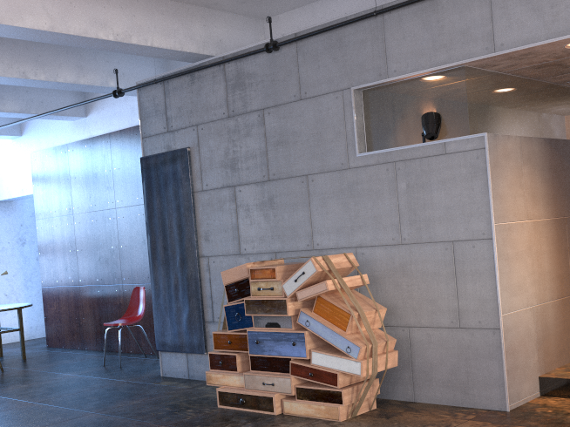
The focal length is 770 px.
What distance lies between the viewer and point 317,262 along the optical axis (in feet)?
20.0

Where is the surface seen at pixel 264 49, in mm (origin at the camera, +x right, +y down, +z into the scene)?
(-190, -1542, 7329)

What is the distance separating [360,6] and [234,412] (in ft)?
13.9

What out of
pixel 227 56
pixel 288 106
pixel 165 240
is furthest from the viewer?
pixel 165 240

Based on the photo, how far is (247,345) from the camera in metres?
6.72

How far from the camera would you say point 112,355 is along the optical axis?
10995 mm

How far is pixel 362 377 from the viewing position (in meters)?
6.21

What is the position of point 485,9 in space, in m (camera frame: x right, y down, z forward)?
(1.52, -1.54, 5.82)

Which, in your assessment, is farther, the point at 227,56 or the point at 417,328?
the point at 227,56

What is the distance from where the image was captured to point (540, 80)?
23.1 feet

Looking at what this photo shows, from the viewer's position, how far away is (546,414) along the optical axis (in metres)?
5.61

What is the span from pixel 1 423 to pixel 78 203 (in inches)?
202

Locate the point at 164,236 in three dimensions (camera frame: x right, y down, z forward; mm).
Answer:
(-1335, 259, 8636)

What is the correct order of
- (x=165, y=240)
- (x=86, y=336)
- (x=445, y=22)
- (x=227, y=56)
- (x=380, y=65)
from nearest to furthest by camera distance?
(x=445, y=22), (x=380, y=65), (x=227, y=56), (x=165, y=240), (x=86, y=336)

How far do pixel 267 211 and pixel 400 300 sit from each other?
1746 mm

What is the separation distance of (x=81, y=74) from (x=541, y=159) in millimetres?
5490

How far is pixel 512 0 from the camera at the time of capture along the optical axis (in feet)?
18.6

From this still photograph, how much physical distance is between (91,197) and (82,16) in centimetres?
470

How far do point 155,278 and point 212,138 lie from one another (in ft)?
5.94

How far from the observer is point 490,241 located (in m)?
5.85

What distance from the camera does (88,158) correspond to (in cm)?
1156

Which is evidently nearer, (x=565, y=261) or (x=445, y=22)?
(x=445, y=22)

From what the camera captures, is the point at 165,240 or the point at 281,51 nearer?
the point at 281,51
